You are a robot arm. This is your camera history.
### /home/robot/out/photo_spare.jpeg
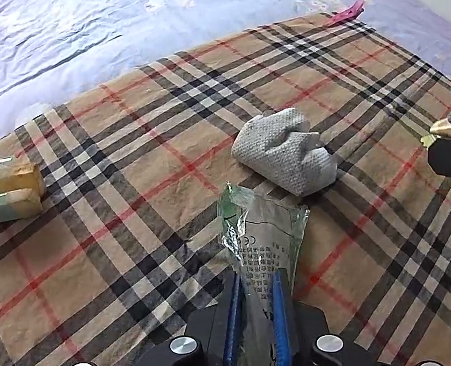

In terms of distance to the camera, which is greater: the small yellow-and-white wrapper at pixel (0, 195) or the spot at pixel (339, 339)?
the small yellow-and-white wrapper at pixel (0, 195)
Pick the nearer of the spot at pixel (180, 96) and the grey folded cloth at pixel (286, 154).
the grey folded cloth at pixel (286, 154)
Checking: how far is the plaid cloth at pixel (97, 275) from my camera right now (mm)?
140 mm
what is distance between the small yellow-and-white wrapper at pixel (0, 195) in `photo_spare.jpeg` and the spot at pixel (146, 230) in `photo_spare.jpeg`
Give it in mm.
80 mm
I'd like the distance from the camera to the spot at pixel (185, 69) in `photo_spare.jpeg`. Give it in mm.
235 mm
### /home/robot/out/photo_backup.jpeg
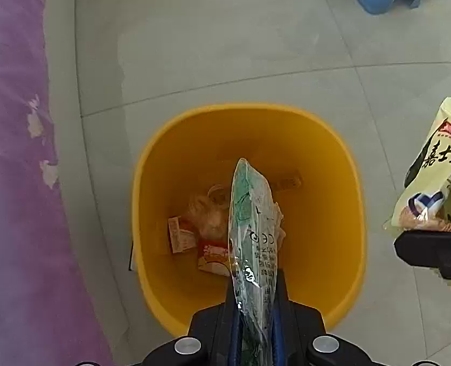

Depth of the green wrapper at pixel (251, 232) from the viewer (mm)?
100 mm
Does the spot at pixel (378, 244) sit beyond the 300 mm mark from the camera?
yes
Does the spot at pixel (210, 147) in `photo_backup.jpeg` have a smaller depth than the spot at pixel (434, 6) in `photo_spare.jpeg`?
yes
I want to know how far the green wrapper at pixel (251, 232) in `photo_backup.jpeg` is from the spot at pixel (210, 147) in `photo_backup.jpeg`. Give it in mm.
288 mm
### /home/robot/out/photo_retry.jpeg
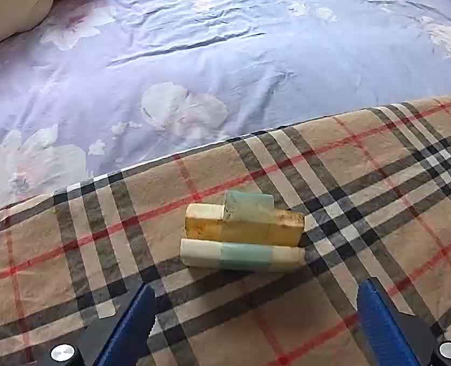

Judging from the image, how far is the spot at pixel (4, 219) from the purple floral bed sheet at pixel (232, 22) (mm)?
676 mm
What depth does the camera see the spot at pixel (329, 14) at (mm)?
759 mm
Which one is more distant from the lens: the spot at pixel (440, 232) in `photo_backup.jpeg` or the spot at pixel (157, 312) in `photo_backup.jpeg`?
the spot at pixel (157, 312) in `photo_backup.jpeg`
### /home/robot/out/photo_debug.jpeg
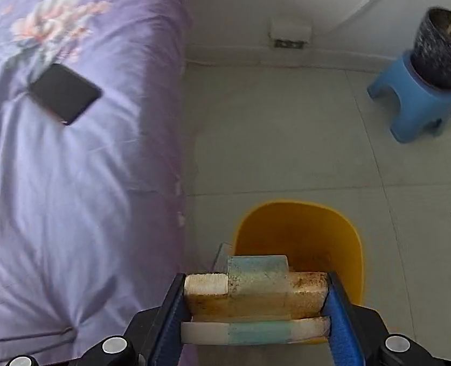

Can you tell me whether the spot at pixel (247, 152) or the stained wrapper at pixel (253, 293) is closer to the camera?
the stained wrapper at pixel (253, 293)
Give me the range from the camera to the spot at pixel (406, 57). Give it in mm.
942 mm
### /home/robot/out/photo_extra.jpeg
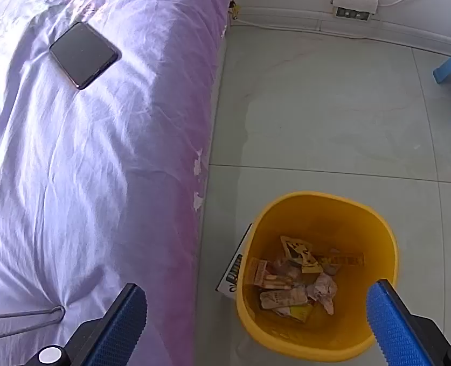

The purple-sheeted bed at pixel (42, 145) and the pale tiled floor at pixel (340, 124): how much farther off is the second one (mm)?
507 mm
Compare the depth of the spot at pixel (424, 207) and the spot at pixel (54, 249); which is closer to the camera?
the spot at pixel (54, 249)
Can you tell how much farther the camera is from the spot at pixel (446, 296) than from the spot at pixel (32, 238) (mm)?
345 mm
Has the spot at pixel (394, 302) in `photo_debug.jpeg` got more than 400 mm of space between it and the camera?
yes
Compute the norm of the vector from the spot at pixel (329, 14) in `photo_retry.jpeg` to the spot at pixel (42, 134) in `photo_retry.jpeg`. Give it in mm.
726 mm
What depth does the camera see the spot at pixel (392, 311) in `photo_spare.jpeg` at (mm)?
132 mm
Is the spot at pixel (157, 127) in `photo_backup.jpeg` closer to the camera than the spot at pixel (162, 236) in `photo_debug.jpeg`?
no
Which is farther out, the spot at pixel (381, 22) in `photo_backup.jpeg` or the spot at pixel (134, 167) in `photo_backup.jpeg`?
the spot at pixel (381, 22) in `photo_backup.jpeg`
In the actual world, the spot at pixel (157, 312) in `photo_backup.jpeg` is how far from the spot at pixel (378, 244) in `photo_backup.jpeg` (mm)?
583 mm
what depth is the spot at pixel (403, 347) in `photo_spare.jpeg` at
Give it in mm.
121 mm
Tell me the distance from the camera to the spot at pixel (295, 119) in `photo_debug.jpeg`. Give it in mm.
1072 mm
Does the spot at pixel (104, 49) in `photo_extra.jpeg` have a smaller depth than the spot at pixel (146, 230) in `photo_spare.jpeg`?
no
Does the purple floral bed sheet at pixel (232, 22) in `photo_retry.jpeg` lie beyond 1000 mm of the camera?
no
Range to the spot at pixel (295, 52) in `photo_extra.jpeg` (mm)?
999 mm
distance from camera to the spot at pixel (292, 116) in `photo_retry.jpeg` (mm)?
528 mm
